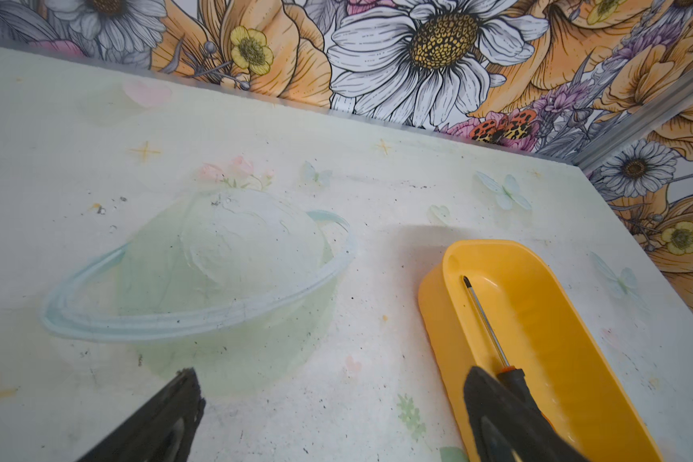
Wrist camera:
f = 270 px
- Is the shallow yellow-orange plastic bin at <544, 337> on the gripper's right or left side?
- Right
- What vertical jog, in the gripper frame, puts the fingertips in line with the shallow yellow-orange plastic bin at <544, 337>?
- 0.154 m down
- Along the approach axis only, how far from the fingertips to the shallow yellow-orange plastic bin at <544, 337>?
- 0.165 m
